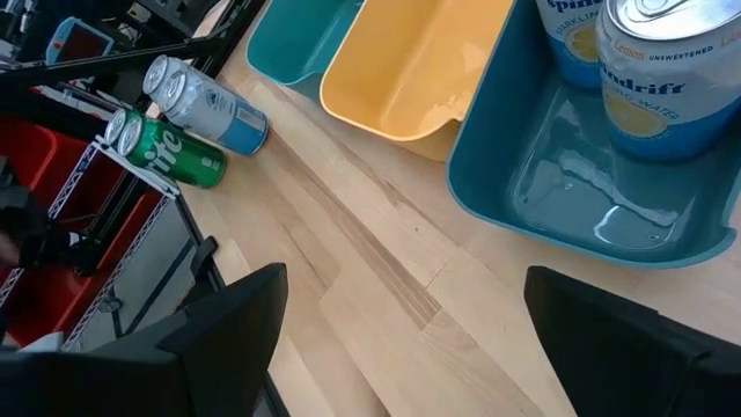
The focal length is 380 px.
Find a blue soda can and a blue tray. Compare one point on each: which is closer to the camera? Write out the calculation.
Blue soda can: pixel (199, 104), depth ~ 42.4 cm
Blue tray: pixel (541, 177), depth ~ 28.1 cm
Depths: 28.1 < 42.4
Answer: blue tray
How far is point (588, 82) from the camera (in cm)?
26.7
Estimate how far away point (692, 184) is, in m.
0.228
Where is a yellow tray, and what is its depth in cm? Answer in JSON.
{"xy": [402, 75], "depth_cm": 38.6}
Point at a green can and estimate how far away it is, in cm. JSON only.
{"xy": [158, 146], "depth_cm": 45.8}
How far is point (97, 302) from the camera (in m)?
1.770
